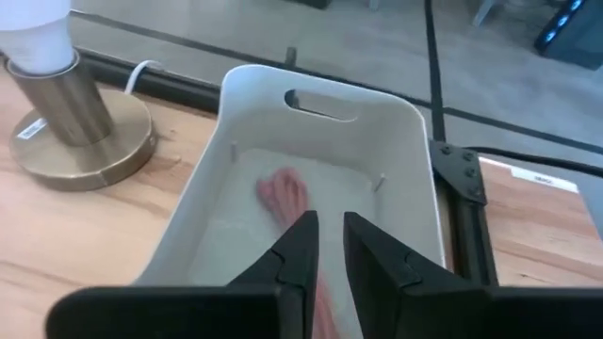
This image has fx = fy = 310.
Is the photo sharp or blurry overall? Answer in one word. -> Blurry
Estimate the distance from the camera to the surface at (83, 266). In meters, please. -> The range from the camera to the surface at (83, 266) is 0.19 m.
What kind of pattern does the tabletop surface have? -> Light wood grain
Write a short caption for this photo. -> Gripper over a bin holding a reddish-pink item
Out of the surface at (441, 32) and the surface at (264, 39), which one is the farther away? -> Of the surface at (441, 32) and the surface at (264, 39), the more remote from the camera is the surface at (441, 32).
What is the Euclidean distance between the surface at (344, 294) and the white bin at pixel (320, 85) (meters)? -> A straight line from the surface at (344, 294) to the white bin at pixel (320, 85) would be 0.15 m long.
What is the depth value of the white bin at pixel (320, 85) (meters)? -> The white bin at pixel (320, 85) lies at roughly 0.22 m from the camera.
